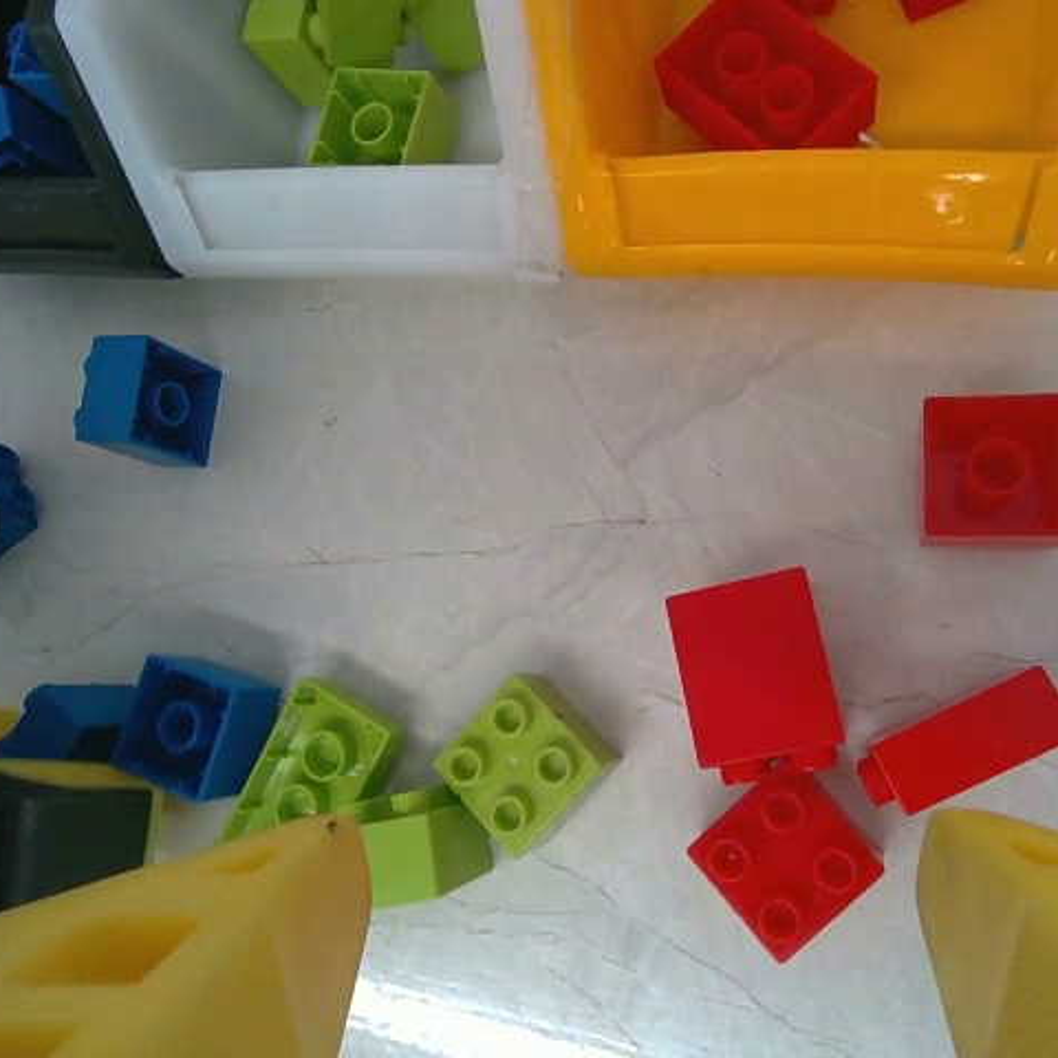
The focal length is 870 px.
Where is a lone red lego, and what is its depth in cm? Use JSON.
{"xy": [1001, 468], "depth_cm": 19.1}
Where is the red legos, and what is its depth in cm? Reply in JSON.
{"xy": [754, 668], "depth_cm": 18.6}
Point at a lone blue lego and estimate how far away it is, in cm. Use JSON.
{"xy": [148, 397], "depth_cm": 24.9}
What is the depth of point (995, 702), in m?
0.17
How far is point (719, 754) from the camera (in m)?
0.18
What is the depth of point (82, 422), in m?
0.24
